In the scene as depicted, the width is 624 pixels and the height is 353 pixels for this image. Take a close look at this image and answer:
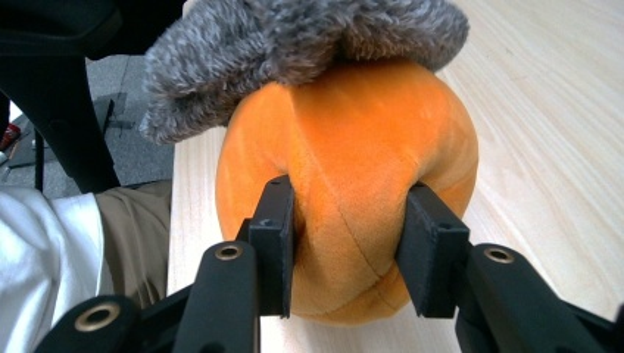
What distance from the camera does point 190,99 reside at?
0.14 meters

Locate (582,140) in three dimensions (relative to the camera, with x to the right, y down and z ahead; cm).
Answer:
(22.0, -2.9, 25.8)

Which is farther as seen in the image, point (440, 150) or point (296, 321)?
point (296, 321)

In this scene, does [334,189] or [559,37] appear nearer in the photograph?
[334,189]

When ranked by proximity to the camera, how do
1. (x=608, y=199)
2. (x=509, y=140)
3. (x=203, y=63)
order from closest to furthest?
(x=203, y=63)
(x=608, y=199)
(x=509, y=140)

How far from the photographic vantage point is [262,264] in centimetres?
7.3

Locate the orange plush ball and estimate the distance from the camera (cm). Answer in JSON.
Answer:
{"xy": [346, 183], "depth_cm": 8.4}

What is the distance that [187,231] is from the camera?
21.7cm

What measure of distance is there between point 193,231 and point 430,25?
184 mm

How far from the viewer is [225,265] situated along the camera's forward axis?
6.3cm

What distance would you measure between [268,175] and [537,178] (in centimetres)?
22.7

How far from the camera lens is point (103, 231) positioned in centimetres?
29.2

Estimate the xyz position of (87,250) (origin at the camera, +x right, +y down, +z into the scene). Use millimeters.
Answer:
(-197, 65, 279)

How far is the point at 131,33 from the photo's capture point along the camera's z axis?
113.3 centimetres

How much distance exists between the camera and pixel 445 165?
3.90 inches

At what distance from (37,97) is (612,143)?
0.56 metres

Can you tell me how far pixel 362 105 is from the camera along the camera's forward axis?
9.3 centimetres

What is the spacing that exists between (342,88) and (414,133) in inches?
0.98
